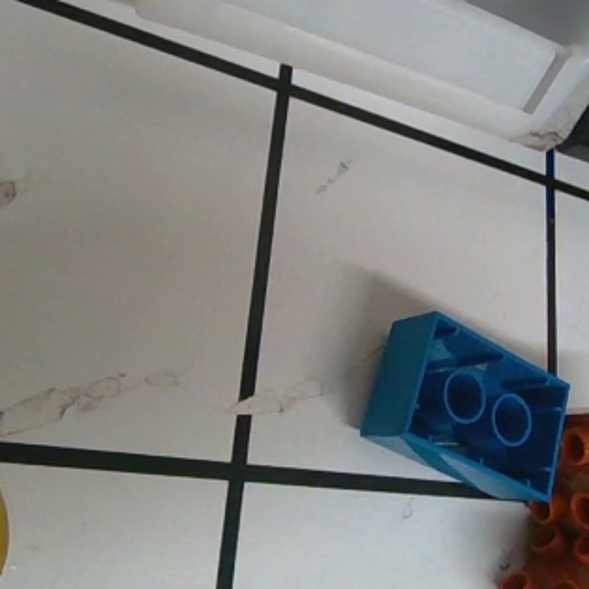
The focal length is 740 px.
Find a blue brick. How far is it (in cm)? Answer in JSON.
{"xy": [471, 406], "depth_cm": 18.5}
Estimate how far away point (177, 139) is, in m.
0.182
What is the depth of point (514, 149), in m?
0.244
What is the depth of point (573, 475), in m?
0.198
